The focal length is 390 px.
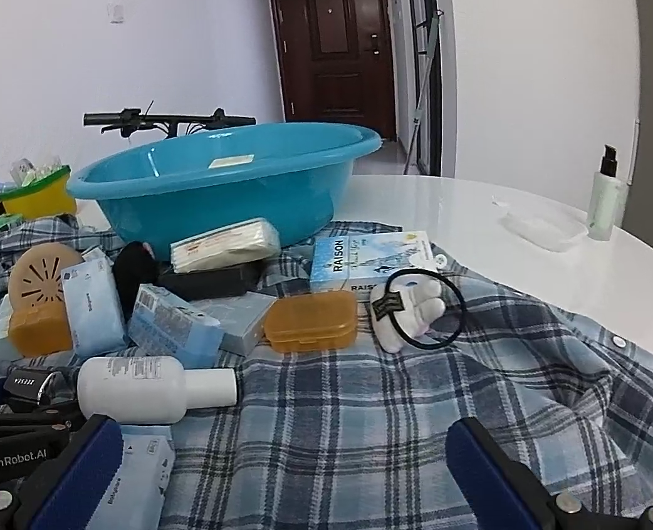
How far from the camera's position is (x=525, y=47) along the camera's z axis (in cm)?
125.9

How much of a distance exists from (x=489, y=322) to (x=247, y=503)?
0.606 ft

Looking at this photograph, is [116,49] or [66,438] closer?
[66,438]

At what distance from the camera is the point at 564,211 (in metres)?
0.479

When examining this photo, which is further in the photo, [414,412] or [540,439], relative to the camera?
[414,412]

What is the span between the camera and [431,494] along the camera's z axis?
0.154 meters

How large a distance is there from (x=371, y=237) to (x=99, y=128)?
1242mm

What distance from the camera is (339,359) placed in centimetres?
22.8

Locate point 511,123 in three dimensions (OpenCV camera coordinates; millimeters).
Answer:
(799, -619, 1443)

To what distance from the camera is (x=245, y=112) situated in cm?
277.7

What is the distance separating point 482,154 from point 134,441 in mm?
1680

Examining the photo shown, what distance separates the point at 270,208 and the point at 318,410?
0.176 m

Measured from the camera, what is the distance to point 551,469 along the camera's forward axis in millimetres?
139

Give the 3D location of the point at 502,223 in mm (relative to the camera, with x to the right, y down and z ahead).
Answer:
(217, -55, 439)

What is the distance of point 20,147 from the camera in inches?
30.05

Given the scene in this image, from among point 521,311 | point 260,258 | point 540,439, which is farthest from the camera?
point 260,258

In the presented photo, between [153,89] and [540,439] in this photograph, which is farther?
[153,89]

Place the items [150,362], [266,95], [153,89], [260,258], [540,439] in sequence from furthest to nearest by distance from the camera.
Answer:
[266,95] → [153,89] → [260,258] → [150,362] → [540,439]

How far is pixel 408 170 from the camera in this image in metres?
3.212

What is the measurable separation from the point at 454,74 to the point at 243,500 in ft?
5.443

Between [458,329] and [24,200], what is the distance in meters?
0.634

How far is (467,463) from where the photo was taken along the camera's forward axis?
0.295ft

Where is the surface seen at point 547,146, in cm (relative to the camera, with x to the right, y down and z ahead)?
(99.2, -54.5, 146.2)
